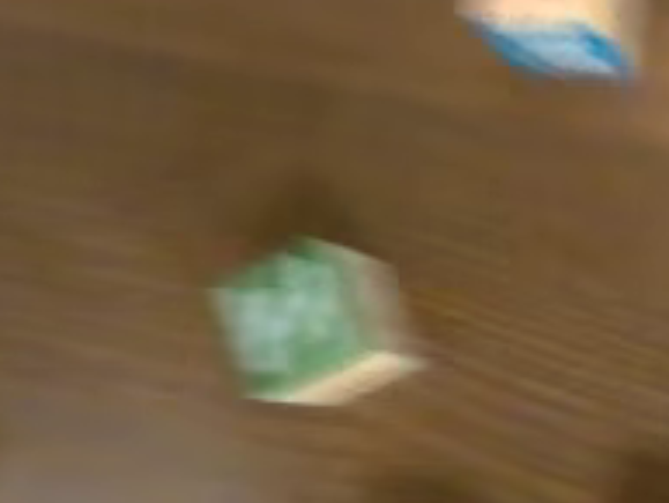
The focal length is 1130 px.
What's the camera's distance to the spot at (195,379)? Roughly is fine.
approximately 334 mm
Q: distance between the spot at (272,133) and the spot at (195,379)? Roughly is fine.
approximately 73 mm
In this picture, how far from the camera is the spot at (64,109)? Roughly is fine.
approximately 372 mm
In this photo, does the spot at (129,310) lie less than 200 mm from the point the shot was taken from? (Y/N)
N
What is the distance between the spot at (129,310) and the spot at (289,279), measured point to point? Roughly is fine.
approximately 74 mm
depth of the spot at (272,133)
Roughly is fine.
approximately 337 mm
